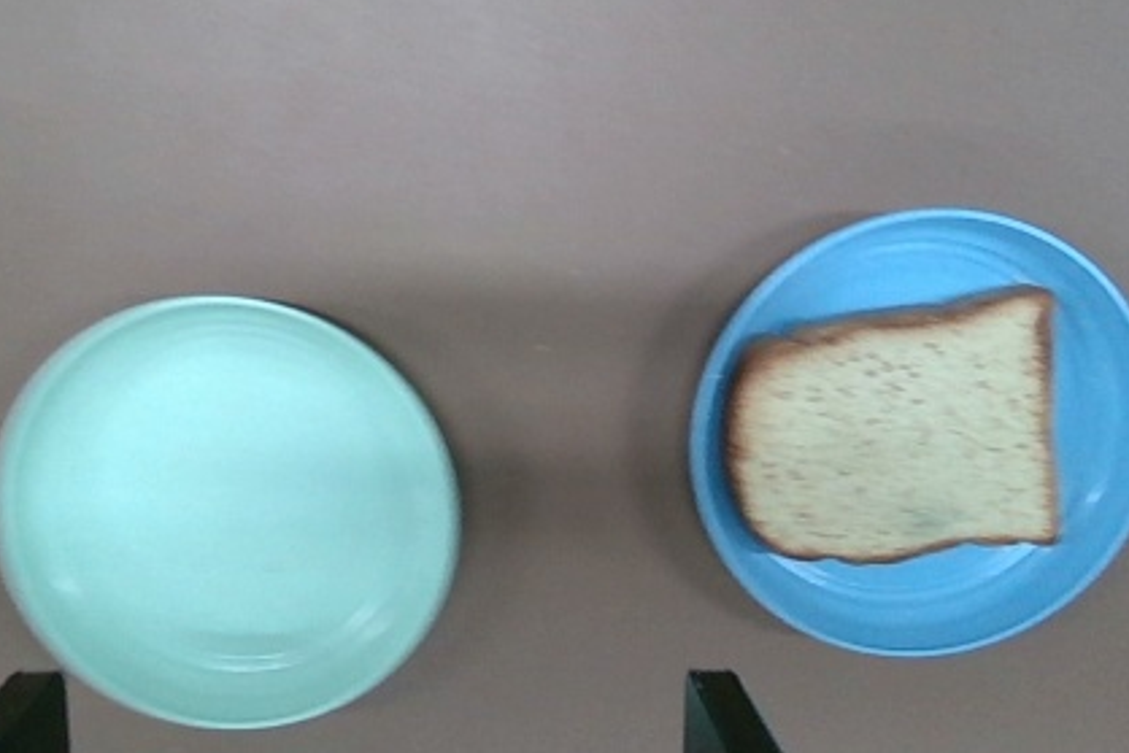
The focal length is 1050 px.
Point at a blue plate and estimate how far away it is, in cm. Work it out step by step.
Location: (925, 605)
Edge pixels: (926, 211), (926, 654)
Span in the image = 654 - 211 = 443 px
Actual span: about 19.5 cm
Distance from the camera = focal length * actual span / span in the image = 1050 * 19.5 / 443 = 46.2 cm
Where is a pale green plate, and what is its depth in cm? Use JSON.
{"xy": [220, 506], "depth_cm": 47.2}
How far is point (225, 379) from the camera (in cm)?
46.0
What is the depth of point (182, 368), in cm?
46.0
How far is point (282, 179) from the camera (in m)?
0.452
